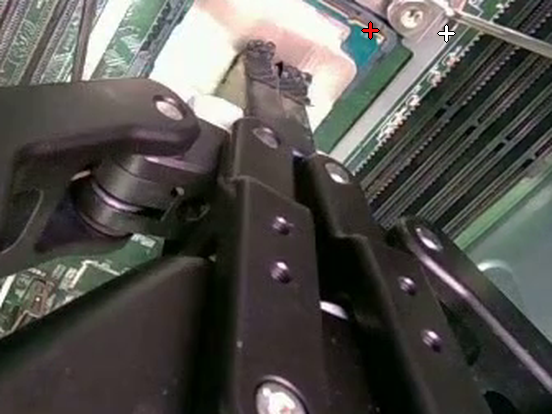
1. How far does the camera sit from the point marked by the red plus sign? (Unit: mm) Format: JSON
{"result_mm": 152}
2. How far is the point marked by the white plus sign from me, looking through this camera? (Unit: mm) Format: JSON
{"result_mm": 157}
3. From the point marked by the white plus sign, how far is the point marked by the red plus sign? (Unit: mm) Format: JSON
{"result_mm": 19}
